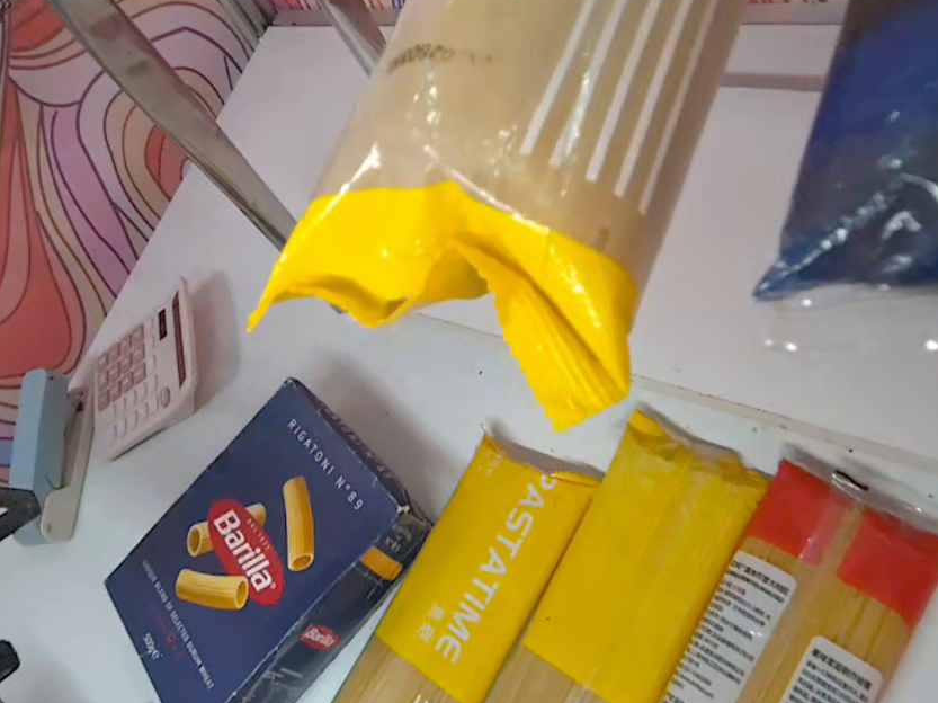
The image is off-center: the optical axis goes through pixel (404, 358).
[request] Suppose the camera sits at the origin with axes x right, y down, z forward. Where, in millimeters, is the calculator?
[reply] (-206, -3, 705)
